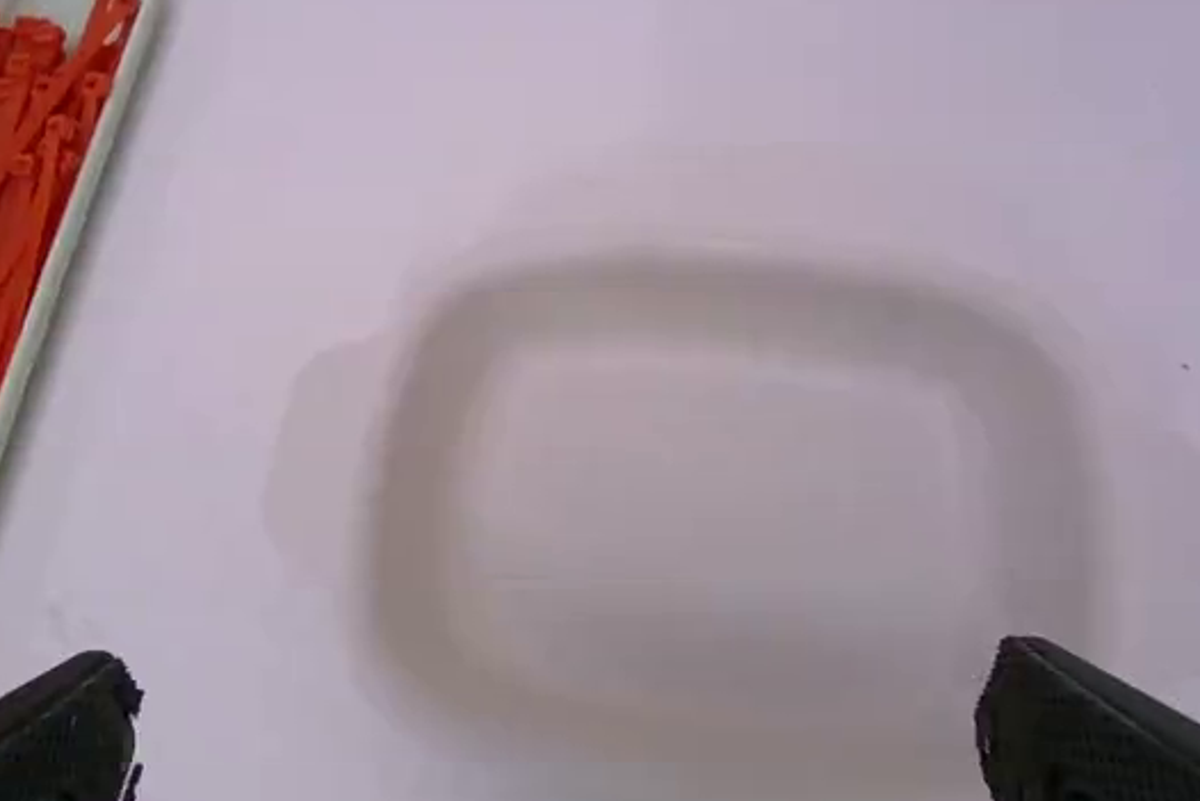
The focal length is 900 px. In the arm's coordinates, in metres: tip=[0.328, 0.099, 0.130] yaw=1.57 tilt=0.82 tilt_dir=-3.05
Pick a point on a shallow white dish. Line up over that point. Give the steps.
Shallow white dish: at (735, 500)
Going straight down, the gripper lands at: (622, 703)
Offset right in the image ≈ 0.035 m
Offset up in the image ≈ 0.056 m
Image right, in the arm's axes = (cos(yaw), sin(yaw)) = (cos(1.57), sin(1.57)) = (0.001, 1.000)
Image up, in the arm's axes = (-sin(yaw), cos(yaw)) = (-1.000, 0.001)
Move = offset right × image right + offset up × image up = 0.035 × (0.001, 1.000) + 0.056 × (-1.000, 0.001) = (-0.056, 0.035) m
Goal = tip + move = (0.328, 0.099) + (-0.056, 0.035) = (0.272, 0.134) m
Distance to move = √((-0.056)² + 0.035²) = 0.066 m
Lined up before the move (within 0.02 m)? 0.066 ≥ 0.02, so no
